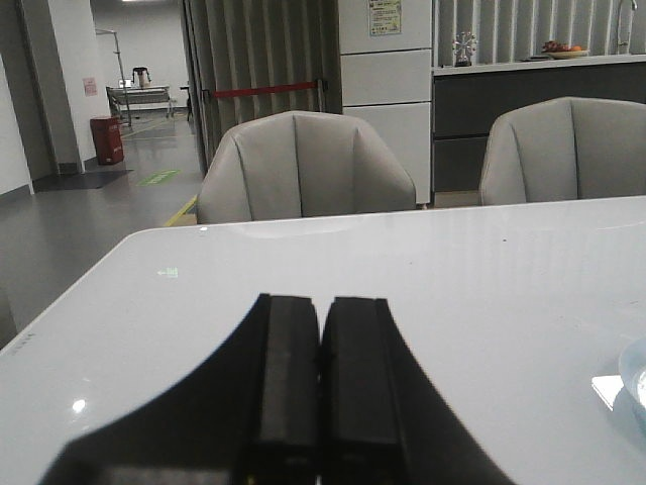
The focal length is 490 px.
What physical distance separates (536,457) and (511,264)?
348 millimetres

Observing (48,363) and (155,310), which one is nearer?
(48,363)

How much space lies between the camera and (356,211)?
45.23 inches

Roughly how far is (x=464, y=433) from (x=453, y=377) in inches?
15.14

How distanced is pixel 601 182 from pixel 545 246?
467 mm

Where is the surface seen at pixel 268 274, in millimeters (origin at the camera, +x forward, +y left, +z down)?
(674, 75, 74)

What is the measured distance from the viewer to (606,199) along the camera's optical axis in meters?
0.907

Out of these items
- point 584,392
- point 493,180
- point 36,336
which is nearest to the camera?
point 584,392

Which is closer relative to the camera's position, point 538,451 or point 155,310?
point 538,451

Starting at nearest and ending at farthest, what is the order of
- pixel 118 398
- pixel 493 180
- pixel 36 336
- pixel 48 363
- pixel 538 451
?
pixel 538 451 < pixel 118 398 < pixel 48 363 < pixel 36 336 < pixel 493 180

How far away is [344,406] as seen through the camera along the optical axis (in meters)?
0.077

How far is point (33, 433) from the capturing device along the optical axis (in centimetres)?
39.6

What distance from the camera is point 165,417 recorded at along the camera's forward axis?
0.232ft

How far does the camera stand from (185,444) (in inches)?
2.59

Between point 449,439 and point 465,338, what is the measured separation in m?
0.443

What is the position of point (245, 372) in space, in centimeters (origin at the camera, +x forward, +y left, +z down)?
(8.2, 1.3, 2.5)

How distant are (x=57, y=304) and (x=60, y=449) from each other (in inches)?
11.26

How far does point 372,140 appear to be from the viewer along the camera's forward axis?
3.775 ft

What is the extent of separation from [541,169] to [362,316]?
1079 millimetres

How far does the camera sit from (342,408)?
77 mm

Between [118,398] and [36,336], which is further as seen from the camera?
[36,336]

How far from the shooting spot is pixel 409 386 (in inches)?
3.26

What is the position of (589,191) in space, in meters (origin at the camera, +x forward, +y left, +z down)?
(1.079, -0.575, -0.062)
